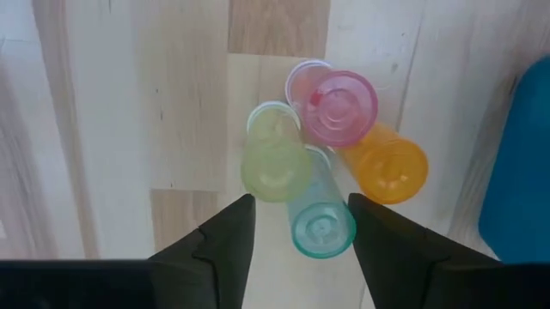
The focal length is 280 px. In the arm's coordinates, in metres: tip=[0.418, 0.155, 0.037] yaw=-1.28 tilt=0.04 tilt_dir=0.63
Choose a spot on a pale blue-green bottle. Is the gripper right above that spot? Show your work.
Pale blue-green bottle: at (321, 220)
Going straight down, the gripper lands at: (304, 204)
Offset right in the picture ≈ 0.004 m
Offset up in the picture ≈ 0.004 m
Picture right, in the arm's axes = (cos(yaw), sin(yaw)) = (cos(-1.28), sin(-1.28)) = (0.287, -0.958)
Picture up, in the arm's axes = (-sin(yaw), cos(yaw)) = (0.958, 0.287)
Move = offset right · picture right + offset up · picture up = 0.004 · (0.287, -0.958) + 0.004 · (0.958, 0.287) = (0.005, -0.003) m
Target = tip + move = (0.418, 0.155) + (0.005, -0.003) = (0.423, 0.152) m
Distance to move = √(0.005² + (-0.003)²) = 0.006 m
Lined up (within 0.02 m)? 0.006 < 0.02, so yes
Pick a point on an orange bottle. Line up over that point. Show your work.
Orange bottle: at (387, 161)
Going straight down, the gripper lands at: (304, 204)
Offset right in the picture ≈ 0.024 m
Offset up in the picture ≈ 0.024 m
Picture right, in the arm's axes = (cos(yaw), sin(yaw)) = (cos(-1.28), sin(-1.28)) = (0.287, -0.958)
Picture up, in the arm's axes = (-sin(yaw), cos(yaw)) = (0.958, 0.287)
Move = offset right · picture right + offset up · picture up = 0.024 · (0.287, -0.958) + 0.024 · (0.958, 0.287) = (0.030, -0.016) m
Target = tip + move = (0.418, 0.155) + (0.030, -0.016) = (0.448, 0.139) m
Distance to move = √(0.030² + (-0.016)²) = 0.034 m
Already lined up (within 0.02 m)? 0.034 ≥ 0.02, so no
